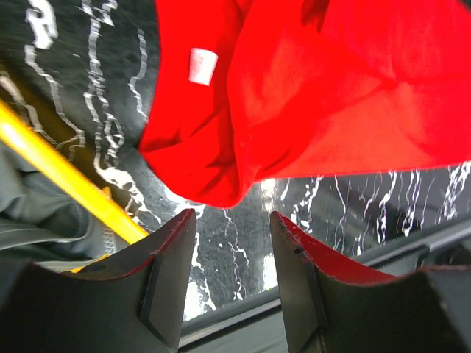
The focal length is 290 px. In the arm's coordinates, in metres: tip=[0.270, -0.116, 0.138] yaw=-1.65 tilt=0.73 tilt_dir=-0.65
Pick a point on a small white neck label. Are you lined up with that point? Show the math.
Small white neck label: at (203, 60)
Where the gripper would land if lowered straight down: (177, 169)
Gap right in the picture ≈ 0.023 m
Gap up in the picture ≈ 0.088 m
Picture right, in the arm's axes = (cos(yaw), sin(yaw)) = (cos(-1.65), sin(-1.65)) = (-0.079, -0.997)
Picture up, in the arm's axes = (-sin(yaw), cos(yaw)) = (0.997, -0.079)
Move = gap right × picture right + gap up × picture up = 0.023 × (-0.079, -0.997) + 0.088 × (0.997, -0.079) = (0.086, -0.030) m
New position = tip + move = (0.270, -0.116) + (0.086, -0.030) = (0.356, -0.146) m
Length of the move = √(0.086² + (-0.030)²) = 0.091 m
Lined up (within 0.02 m)? 0.091 ≥ 0.02, so no
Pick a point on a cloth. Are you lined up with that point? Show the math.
Cloth: at (326, 87)
Where the gripper would land if lowered straight down: (177, 169)
Gap right in the picture ≈ 0.161 m
Gap up in the picture ≈ 0.072 m
Picture right, in the arm's axes = (cos(yaw), sin(yaw)) = (cos(-1.65), sin(-1.65)) = (-0.079, -0.997)
Picture up, in the arm's axes = (-sin(yaw), cos(yaw)) = (0.997, -0.079)
Move = gap right × picture right + gap up × picture up = 0.161 × (-0.079, -0.997) + 0.072 × (0.997, -0.079) = (0.059, -0.166) m
New position = tip + move = (0.270, -0.116) + (0.059, -0.166) = (0.329, -0.282) m
Length of the move = √(0.059² + (-0.166)²) = 0.176 m
Lined up (within 0.02 m)? 0.176 ≥ 0.02, so no
